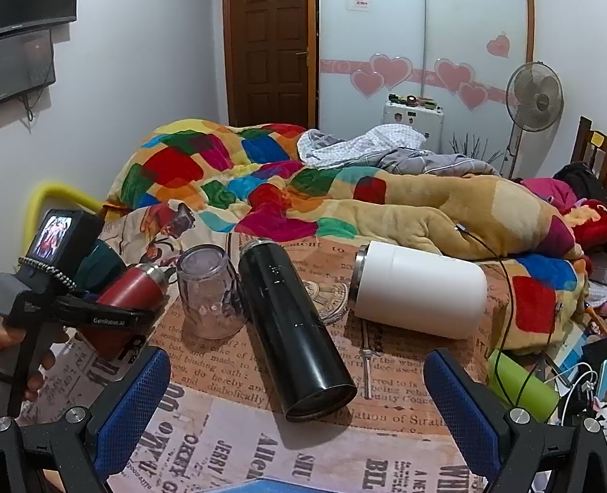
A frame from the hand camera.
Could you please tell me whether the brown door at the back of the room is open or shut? The brown door appears to be shut.
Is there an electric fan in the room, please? Yes, there is an electric fan towards the back right of the room.
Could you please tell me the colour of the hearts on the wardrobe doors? They are pink.
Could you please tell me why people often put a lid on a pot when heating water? A lid keeps the heat and steam in, so the water boils sooner.
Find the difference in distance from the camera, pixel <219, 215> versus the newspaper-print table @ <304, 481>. 51.5 cm
